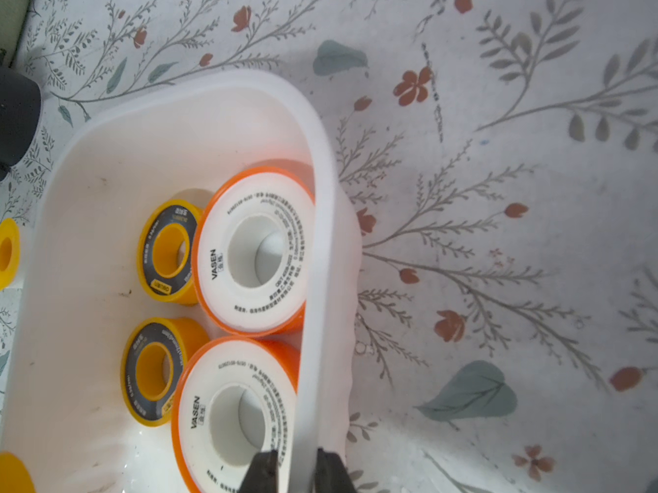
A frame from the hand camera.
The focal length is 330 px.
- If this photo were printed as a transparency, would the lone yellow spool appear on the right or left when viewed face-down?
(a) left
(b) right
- b
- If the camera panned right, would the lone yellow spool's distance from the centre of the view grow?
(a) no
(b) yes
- b
